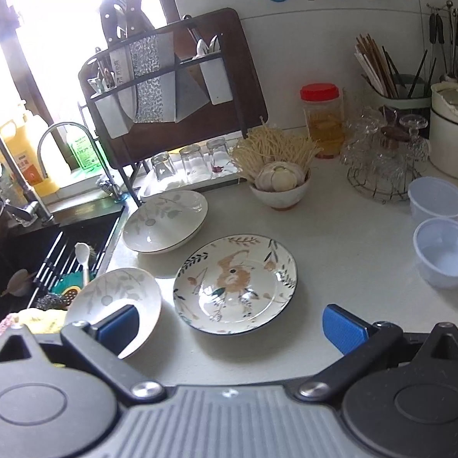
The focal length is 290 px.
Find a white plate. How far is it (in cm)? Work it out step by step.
Position in the image: (232, 286)
Edge pixels: (173, 291), (296, 278)
Span in the image = √((296 − 173)² + (291 − 278)²) = 124 px
Physical span ≈ 18.1 cm
Distance from the camera = focal length × physical span / span in the image = 290 × 18.1 / 124 = 42.3 cm
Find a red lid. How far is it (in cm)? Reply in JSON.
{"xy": [313, 91], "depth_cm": 55.8}
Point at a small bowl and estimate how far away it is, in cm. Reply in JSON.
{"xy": [448, 251], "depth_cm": 36.7}
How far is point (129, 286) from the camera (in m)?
0.46
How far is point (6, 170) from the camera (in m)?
0.79
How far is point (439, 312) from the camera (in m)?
0.31
